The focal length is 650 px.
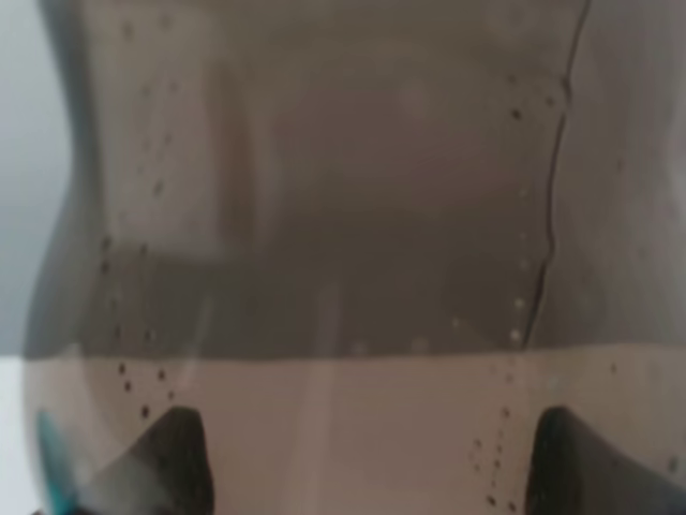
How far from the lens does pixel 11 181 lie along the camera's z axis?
0.40 metres

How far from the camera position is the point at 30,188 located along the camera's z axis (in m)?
0.40
